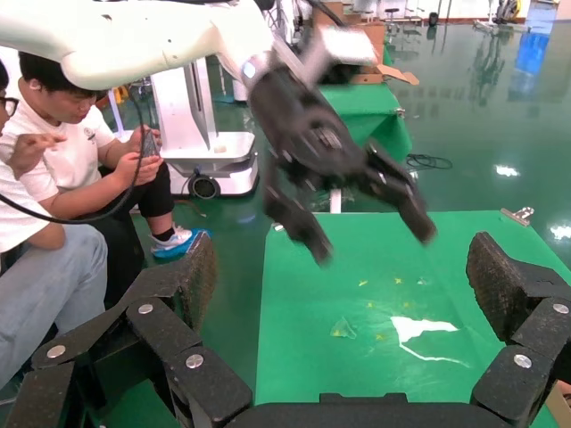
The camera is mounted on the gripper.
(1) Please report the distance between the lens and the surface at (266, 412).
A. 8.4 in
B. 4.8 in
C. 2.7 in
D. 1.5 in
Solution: C
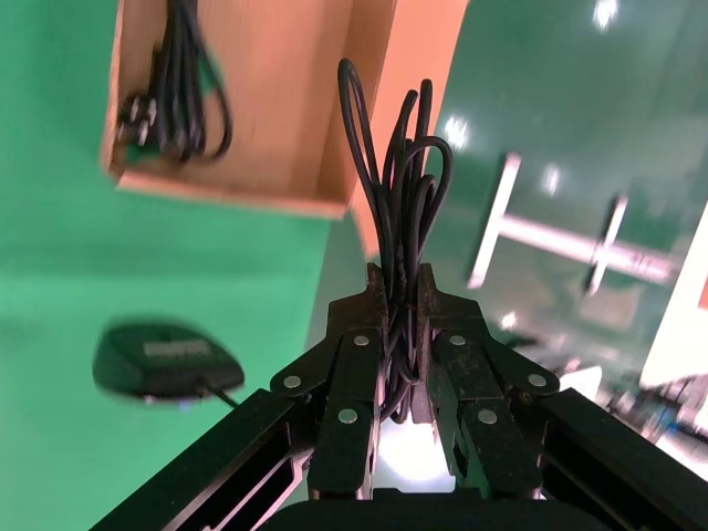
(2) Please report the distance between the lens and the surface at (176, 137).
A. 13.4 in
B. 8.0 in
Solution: A
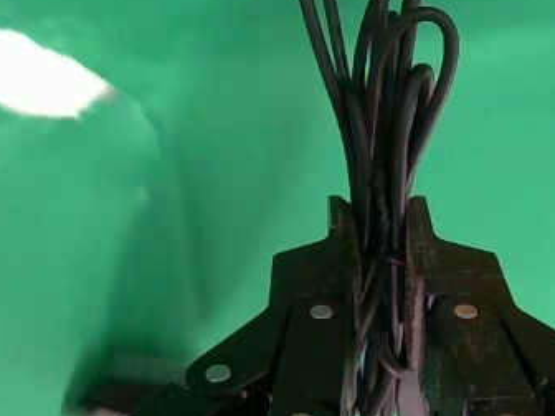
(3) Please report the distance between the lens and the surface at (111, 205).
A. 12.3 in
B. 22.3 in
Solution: A
